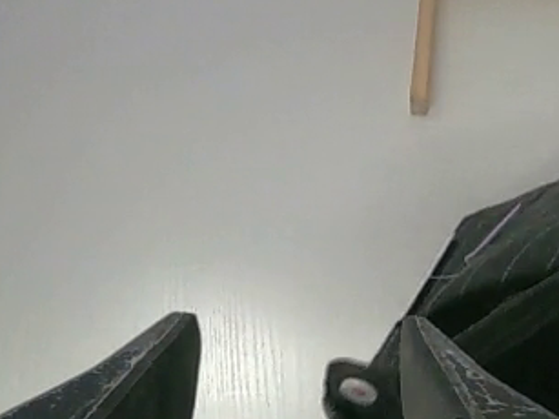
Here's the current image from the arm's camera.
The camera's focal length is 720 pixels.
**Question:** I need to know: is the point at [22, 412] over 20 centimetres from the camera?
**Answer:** No.

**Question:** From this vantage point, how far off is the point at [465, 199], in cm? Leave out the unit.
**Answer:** 51.0

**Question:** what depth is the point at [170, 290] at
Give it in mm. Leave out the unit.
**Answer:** 521

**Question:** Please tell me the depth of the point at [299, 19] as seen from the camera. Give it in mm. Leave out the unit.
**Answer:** 609

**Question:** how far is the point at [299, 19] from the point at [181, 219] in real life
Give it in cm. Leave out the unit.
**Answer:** 20.1

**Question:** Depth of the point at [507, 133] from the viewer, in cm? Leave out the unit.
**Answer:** 52.7

